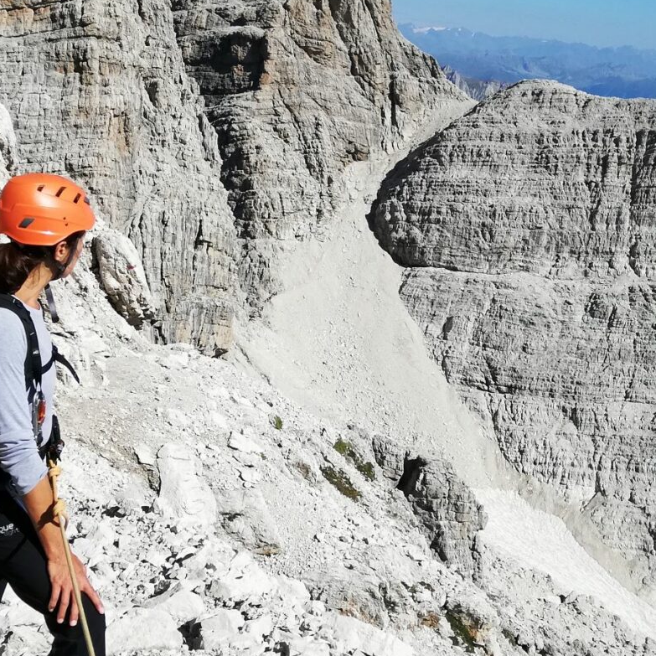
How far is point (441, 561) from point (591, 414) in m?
19.5

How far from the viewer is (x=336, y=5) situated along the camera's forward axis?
58605 mm

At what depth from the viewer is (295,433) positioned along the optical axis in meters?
27.8

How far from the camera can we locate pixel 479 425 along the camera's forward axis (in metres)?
48.1

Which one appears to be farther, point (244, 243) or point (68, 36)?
point (244, 243)

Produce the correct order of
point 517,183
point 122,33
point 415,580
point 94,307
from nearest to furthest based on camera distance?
point 415,580, point 94,307, point 122,33, point 517,183

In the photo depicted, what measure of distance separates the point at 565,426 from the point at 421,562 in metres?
25.4

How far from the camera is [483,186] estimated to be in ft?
177

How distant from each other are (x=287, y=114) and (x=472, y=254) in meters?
13.7

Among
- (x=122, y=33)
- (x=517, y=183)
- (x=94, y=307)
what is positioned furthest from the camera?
(x=517, y=183)

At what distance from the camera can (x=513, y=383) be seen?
160ft

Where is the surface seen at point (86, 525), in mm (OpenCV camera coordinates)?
(-2693, 2199, 10716)

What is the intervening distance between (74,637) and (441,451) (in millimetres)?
42251

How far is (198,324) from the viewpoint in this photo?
142 ft

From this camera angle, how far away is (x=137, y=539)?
426 inches

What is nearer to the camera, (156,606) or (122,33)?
(156,606)

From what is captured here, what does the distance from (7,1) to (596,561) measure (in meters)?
33.6

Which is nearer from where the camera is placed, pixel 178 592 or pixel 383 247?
pixel 178 592

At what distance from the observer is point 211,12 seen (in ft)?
189

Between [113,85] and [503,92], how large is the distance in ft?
91.7

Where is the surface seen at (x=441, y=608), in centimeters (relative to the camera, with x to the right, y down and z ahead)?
(242, 600, 2098)

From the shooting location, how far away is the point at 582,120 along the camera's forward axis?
53534mm

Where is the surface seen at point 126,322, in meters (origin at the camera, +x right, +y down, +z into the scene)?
(-5.71, -0.15, 27.02)
